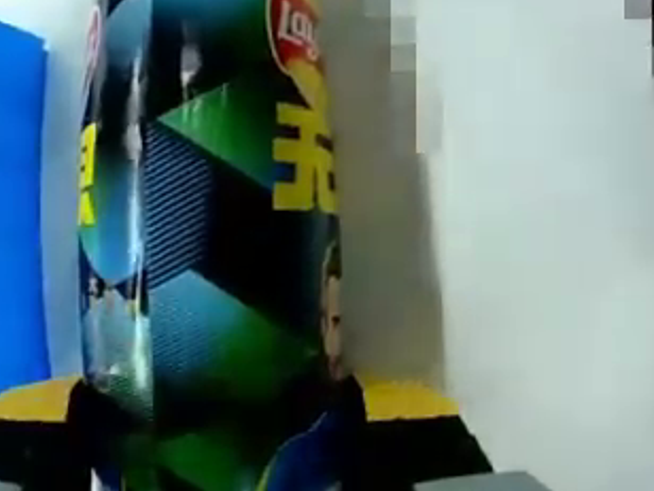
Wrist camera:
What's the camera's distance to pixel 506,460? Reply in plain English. It's 11.7 cm away.
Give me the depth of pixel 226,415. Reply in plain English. Estimated at 8.4 cm.
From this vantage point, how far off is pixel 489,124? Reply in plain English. It's about 11.9 cm away.
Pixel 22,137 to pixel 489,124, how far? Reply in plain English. That's roughly 21.0 cm.
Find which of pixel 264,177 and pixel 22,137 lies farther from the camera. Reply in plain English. Pixel 22,137 is the farther one.
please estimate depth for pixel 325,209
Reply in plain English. Somewhere near 10.1 cm.
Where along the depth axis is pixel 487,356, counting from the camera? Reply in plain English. 12.0 cm, roughly.
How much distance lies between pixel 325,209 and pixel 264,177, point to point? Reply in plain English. That's roughly 1.8 cm.
